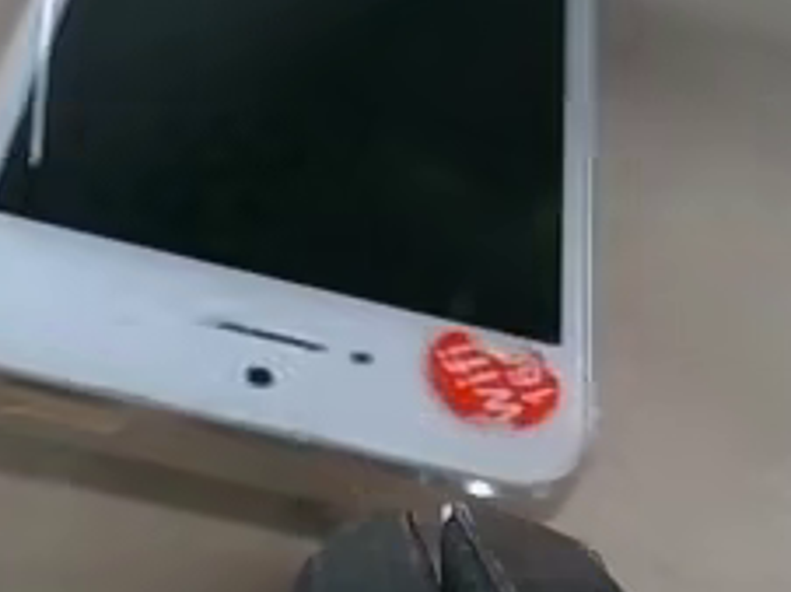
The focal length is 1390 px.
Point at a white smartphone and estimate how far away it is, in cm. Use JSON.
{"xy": [264, 194], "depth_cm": 12.6}
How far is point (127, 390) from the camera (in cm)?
11.0
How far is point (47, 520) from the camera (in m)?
0.11
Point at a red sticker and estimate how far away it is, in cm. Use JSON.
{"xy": [491, 387], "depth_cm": 11.7}
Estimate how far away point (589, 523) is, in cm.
12.6
